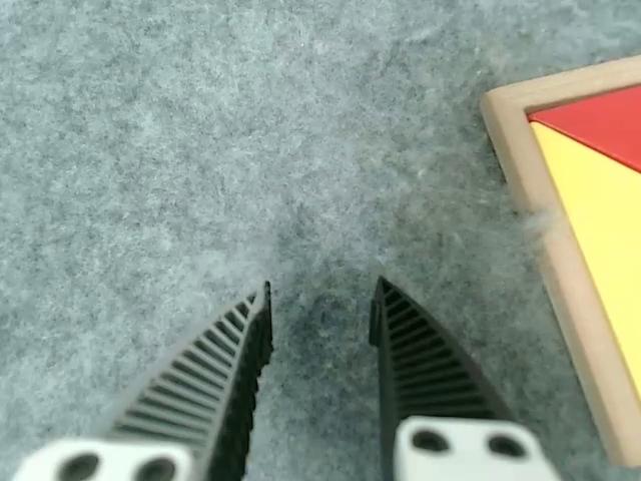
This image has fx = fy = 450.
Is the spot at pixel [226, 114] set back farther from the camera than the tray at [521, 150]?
Yes

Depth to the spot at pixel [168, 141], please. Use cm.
17.6 cm

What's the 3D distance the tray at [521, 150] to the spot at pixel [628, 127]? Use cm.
3.3 cm

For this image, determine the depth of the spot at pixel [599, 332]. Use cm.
13.7 cm

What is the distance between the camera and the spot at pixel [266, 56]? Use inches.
7.1 in

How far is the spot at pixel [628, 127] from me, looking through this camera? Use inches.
5.7 in

